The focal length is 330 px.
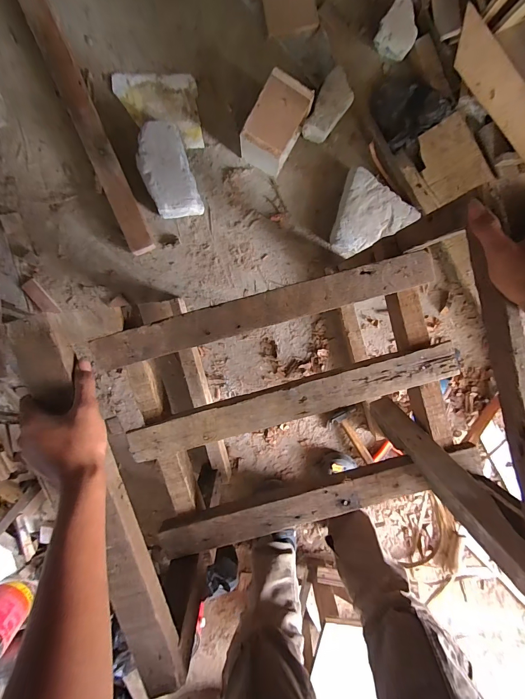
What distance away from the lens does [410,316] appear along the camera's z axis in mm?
545

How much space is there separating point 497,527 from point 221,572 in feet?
2.26

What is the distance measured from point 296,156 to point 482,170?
467 millimetres

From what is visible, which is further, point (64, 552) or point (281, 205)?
point (281, 205)

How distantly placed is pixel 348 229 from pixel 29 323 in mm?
716

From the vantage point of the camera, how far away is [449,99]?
31.00 inches

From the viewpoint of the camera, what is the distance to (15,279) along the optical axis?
85.1 centimetres

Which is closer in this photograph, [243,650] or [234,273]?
[243,650]

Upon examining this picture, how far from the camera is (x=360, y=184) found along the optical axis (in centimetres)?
79.2

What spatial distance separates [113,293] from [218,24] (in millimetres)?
710

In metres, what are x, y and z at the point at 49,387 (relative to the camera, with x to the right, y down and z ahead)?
(-0.230, 0.041, 0.351)

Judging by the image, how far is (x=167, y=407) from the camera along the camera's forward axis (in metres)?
0.60

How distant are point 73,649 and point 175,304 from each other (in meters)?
0.68

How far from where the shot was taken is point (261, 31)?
2.620 ft

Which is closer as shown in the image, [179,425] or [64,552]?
[64,552]

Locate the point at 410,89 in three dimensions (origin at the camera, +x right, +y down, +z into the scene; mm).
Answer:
(371, -651, 815)

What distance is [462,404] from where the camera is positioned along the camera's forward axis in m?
0.95

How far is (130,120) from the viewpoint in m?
0.83

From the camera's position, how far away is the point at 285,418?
558 mm

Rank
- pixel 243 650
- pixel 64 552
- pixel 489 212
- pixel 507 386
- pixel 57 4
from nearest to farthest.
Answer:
pixel 64 552 < pixel 489 212 < pixel 507 386 < pixel 243 650 < pixel 57 4

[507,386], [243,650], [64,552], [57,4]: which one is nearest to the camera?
[64,552]

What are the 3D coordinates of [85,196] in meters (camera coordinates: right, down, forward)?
(-0.455, -0.393, 0.836)

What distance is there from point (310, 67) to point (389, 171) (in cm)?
32.3
